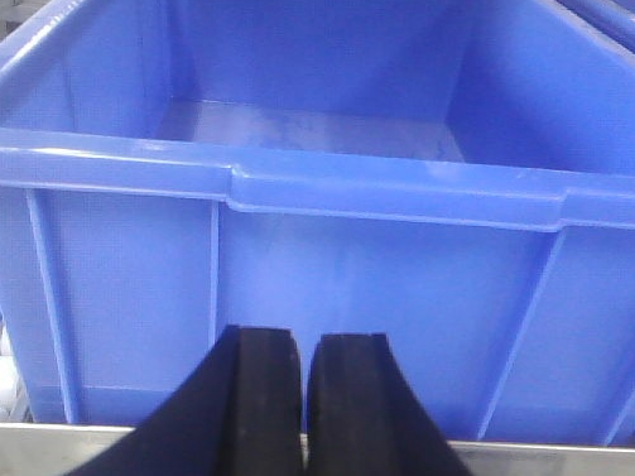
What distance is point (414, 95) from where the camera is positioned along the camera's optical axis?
0.685 meters

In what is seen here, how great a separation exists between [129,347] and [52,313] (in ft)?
0.134

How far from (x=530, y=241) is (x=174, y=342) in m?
0.161

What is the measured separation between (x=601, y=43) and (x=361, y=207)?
26.4cm

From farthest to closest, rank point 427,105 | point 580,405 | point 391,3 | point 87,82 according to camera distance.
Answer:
point 427,105
point 391,3
point 87,82
point 580,405

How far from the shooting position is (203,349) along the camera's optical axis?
290 mm

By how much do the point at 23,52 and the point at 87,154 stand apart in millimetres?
107

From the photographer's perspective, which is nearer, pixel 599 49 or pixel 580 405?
pixel 580 405

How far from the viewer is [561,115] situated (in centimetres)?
44.2

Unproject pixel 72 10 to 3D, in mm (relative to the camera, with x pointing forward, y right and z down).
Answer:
(350, -139, -129)

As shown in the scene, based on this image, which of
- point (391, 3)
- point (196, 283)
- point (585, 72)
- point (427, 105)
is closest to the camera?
point (196, 283)

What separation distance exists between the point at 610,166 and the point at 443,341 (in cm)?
17.1

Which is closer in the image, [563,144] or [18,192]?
[18,192]

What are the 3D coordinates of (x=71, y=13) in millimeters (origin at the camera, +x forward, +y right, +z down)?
(348, -138, -127)

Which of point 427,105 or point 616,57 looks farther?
point 427,105

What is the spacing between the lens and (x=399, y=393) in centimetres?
9.9

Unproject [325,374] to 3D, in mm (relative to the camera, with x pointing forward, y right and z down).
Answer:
(102, 1, 22)

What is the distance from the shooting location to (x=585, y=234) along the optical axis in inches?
9.96

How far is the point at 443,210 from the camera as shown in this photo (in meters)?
0.228

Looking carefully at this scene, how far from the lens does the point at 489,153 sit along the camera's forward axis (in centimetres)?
56.8

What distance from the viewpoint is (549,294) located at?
0.907 ft

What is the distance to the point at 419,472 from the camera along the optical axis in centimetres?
8.1

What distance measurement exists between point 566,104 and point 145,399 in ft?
1.084
